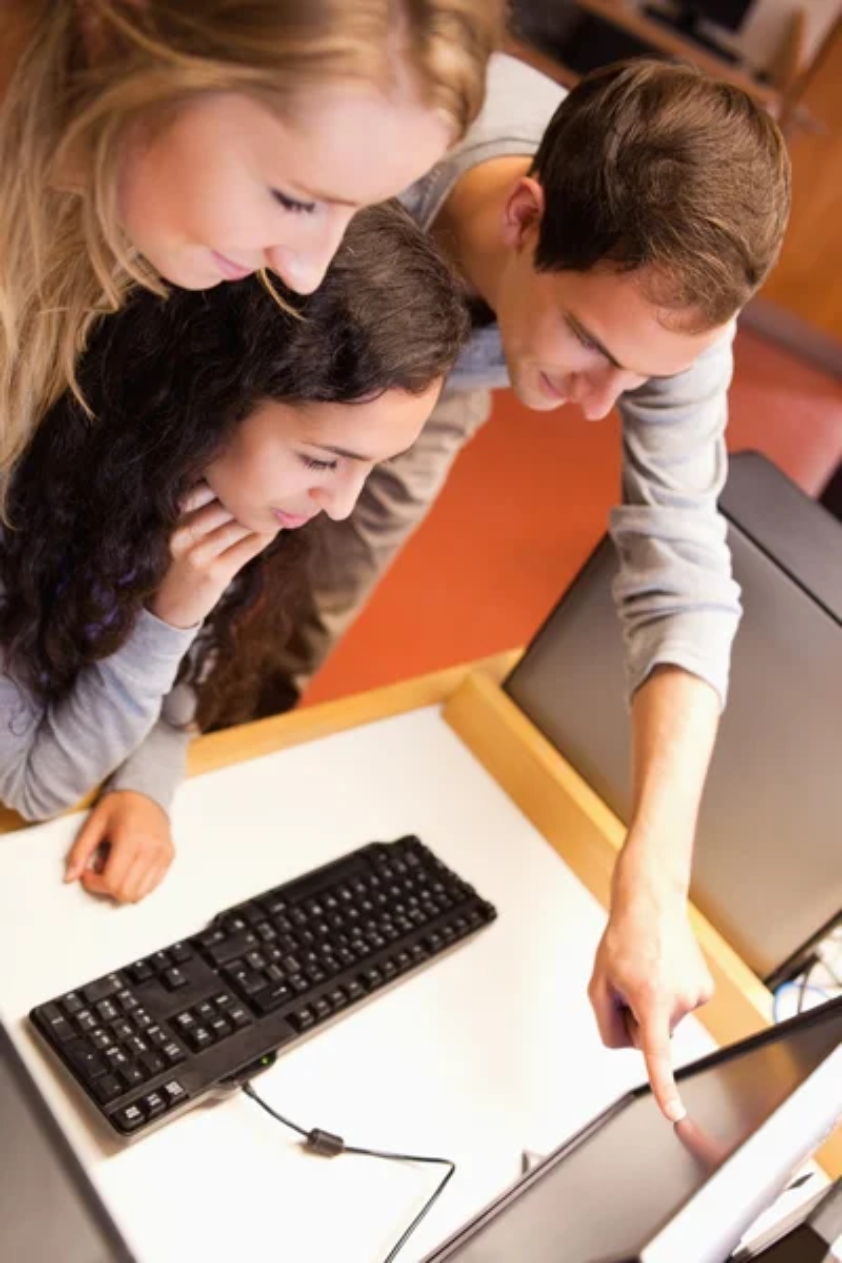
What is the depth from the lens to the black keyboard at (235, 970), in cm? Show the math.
Opposite edges: (73, 1081), (464, 881)
Real span across the line of sight ≈ 30.3 cm
Span in the image = sqrt((464 - 73)^2 + (1081 - 881)^2) = 439 px
Focal length ≈ 1140 px
Distance from the camera = focal length * real span / span in the image = 1140 * 30.3 / 439 = 78.7 cm
